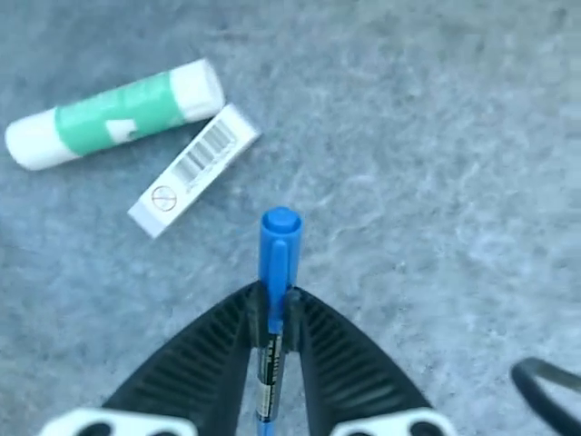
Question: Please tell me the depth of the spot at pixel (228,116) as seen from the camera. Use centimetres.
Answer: Depth: 14.9 cm.

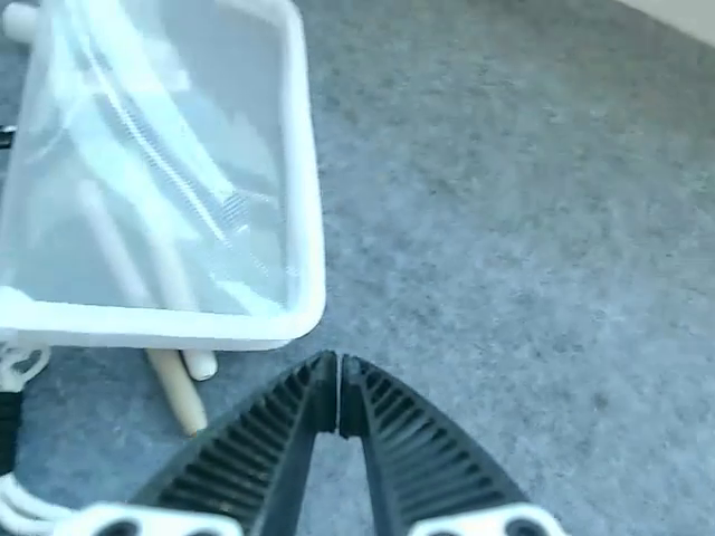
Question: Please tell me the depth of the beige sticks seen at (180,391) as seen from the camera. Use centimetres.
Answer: Depth: 20.4 cm.

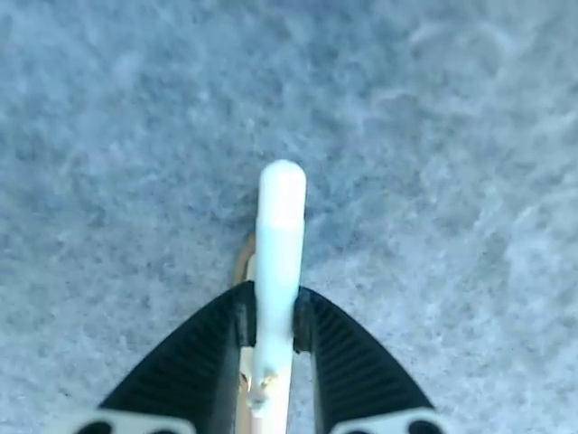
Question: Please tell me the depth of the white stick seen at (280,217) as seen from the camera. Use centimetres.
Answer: Depth: 10.3 cm.

